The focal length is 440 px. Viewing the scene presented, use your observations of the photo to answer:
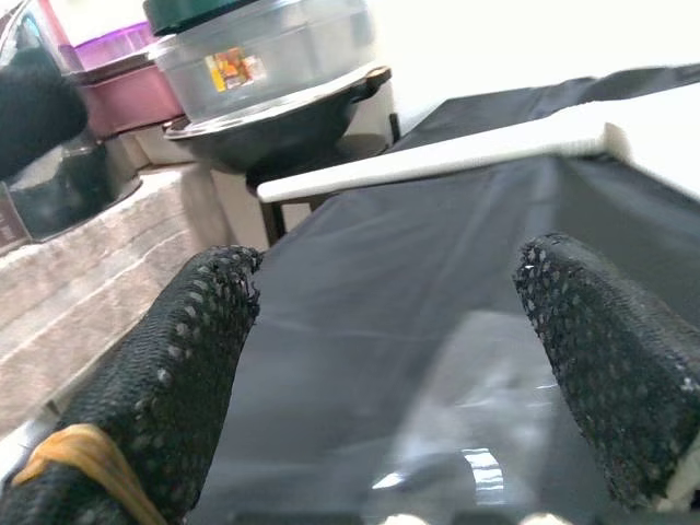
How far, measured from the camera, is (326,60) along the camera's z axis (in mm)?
667

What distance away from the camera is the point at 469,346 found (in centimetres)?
24.3

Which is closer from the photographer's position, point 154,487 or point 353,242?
point 154,487

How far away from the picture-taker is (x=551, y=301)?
0.287 ft

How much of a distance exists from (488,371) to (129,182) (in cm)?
80.8

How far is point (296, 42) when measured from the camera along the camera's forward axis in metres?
0.649

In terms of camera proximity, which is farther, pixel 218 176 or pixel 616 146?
pixel 218 176

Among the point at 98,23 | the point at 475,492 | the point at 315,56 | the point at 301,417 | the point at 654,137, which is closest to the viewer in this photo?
the point at 475,492

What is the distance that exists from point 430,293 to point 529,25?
0.645 metres

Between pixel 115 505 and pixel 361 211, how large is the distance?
41.6 cm

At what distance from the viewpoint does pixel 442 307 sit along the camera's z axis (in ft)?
0.926

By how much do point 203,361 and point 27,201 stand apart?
75.5 cm

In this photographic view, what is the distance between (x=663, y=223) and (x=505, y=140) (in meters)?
0.188

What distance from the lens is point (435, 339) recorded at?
256 mm

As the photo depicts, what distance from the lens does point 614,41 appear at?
0.695 metres

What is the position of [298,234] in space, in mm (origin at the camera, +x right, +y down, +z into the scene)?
(-53, -24, 452)

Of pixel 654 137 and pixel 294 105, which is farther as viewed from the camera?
pixel 294 105

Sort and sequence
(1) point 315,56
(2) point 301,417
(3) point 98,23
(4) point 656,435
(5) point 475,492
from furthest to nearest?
1. (3) point 98,23
2. (1) point 315,56
3. (2) point 301,417
4. (5) point 475,492
5. (4) point 656,435

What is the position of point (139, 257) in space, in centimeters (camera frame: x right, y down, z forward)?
(-38.0, -0.1, 79.8)

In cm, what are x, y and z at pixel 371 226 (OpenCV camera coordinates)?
(2.0, -3.0, 42.8)

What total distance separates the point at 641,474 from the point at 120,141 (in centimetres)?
95.2

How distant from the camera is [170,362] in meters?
0.063

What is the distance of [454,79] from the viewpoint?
826 millimetres
